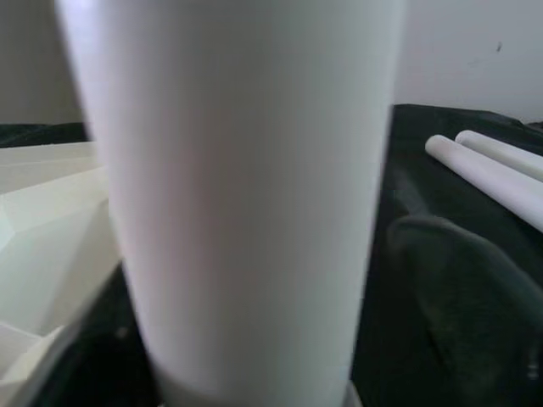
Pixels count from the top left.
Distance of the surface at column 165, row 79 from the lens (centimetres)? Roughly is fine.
~4 centimetres.
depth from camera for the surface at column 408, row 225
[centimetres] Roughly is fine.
~9 centimetres.
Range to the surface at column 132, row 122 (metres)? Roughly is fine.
~0.04 metres.
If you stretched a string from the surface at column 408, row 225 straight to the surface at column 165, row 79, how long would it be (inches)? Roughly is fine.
~3 inches.
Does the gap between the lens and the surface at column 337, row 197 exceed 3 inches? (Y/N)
N.
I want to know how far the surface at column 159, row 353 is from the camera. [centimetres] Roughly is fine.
~6 centimetres.
